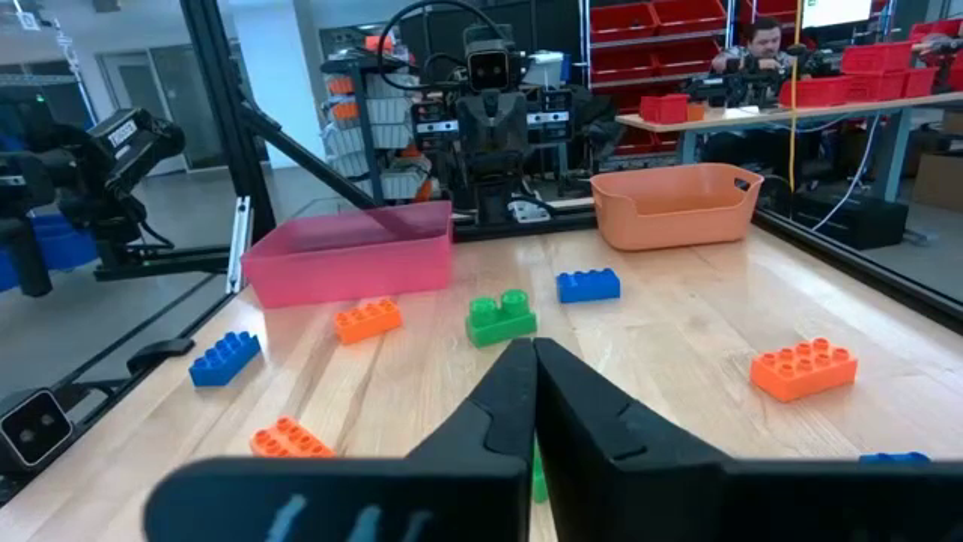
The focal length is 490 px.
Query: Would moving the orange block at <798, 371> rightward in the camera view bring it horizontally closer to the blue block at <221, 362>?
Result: no
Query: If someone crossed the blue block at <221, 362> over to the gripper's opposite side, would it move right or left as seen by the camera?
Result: right
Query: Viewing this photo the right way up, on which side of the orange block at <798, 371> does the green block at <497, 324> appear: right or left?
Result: left
